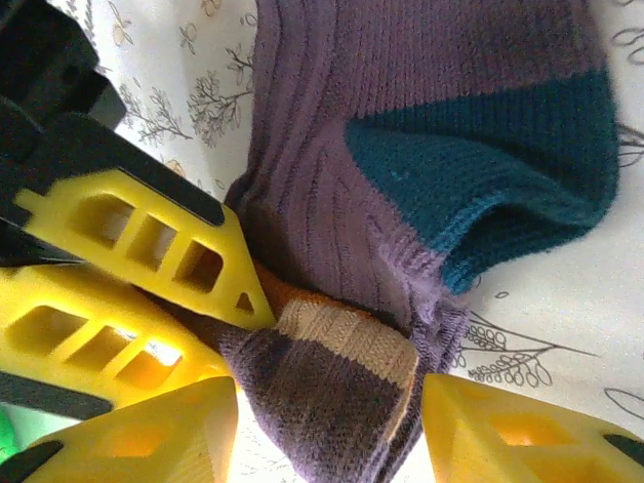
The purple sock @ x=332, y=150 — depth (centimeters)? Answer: Depth: 9.7 cm.
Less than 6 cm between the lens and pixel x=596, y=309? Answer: Nope
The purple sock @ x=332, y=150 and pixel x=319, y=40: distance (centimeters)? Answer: ~3.1 cm
